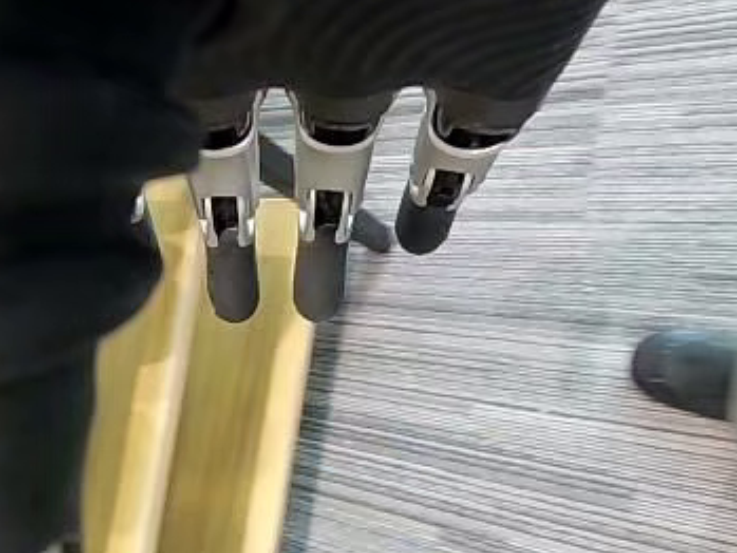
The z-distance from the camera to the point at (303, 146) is 13.5 centimeters.
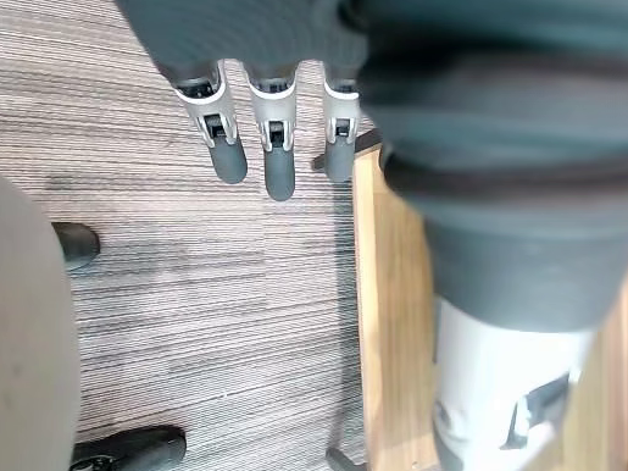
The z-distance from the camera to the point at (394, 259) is 51.6 centimeters.
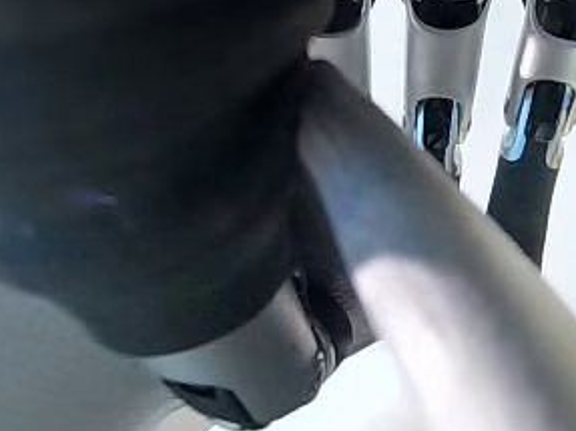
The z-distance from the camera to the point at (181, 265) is 6.8 centimeters.
